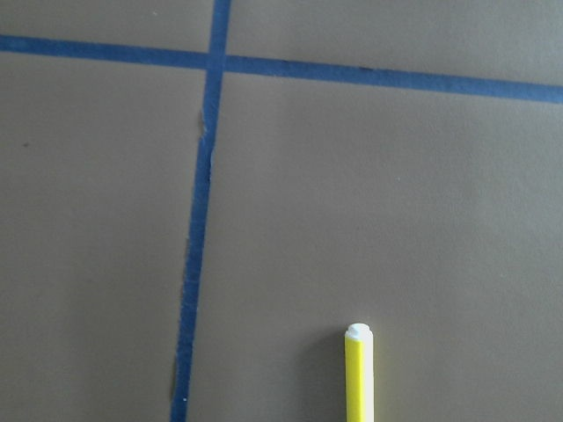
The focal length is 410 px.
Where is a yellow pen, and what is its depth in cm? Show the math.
Position in the image: (358, 338)
Endpoints: (346, 373), (373, 372)
Size in the image = sqrt((373 - 346)^2 + (373 - 372)^2) = 27 px
Physical size: about 1.6 cm
Depth = focal length * physical size / size in the image = 410 * 1.6 / 27 = 24.3 cm
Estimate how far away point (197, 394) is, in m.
0.247
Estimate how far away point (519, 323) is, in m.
0.242
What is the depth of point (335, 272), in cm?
24.4
